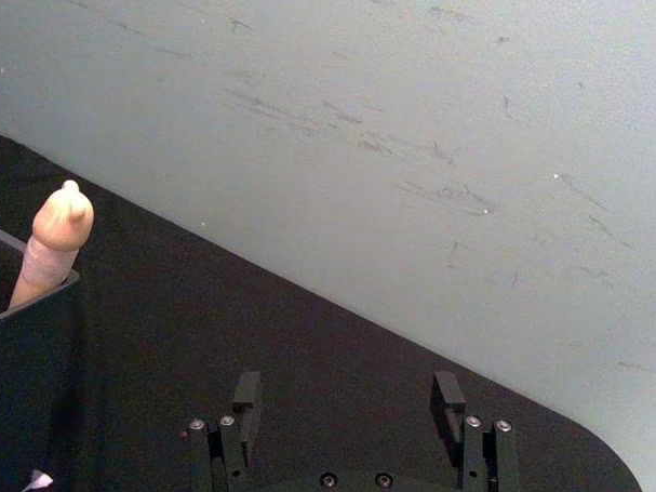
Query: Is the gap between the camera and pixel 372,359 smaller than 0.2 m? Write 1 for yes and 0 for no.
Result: 0
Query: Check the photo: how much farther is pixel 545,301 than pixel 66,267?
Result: approximately 0.247 m
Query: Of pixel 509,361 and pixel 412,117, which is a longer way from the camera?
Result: pixel 509,361
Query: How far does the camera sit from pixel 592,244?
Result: approximately 0.371 m
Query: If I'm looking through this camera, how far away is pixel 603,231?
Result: approximately 0.365 m
